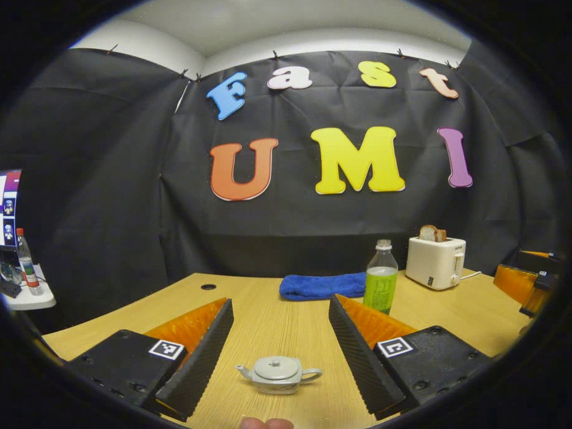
camera-nearest of the surface at 331,220 and the surface at 269,298:
the surface at 269,298
the surface at 259,348 camera depth:
26.6 centimeters
nearest to cam (the surface at 351,328|the surface at 330,223):
the surface at 351,328
straight-line distance the surface at 259,348 to the surface at 386,159:
73.8 centimeters
the surface at 392,215 distance from viewpoint:
62.0 centimeters
distance the surface at 331,220 to the surface at 269,298:
35.0 centimeters
depth of the surface at 386,159:
63.1 centimeters
